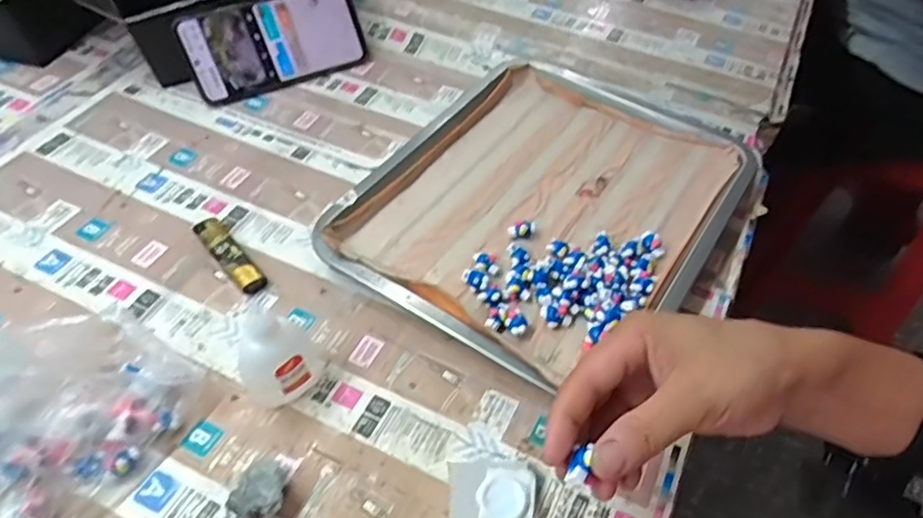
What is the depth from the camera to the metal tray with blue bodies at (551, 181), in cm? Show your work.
Edges: (409, 138), (689, 294)
True size parallel to the image plane: about 26.5 cm
Size in the image = sqrt((689 - 409)^2 + (294 - 138)^2) = 321 px
Focal length: about 610 px
Distance from the camera = focal length * true size / size in the image = 610 * 26.5 / 321 = 50.4 cm
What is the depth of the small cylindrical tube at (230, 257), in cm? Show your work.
Edges: (203, 220), (259, 293)
True size parallel to the image plane: about 7.0 cm
Size in the image = sqrt((259 - 203)^2 + (293 - 220)^2) = 92 px
Distance from the camera = focal length * true size / size in the image = 610 * 7.0 / 92 = 46.4 cm
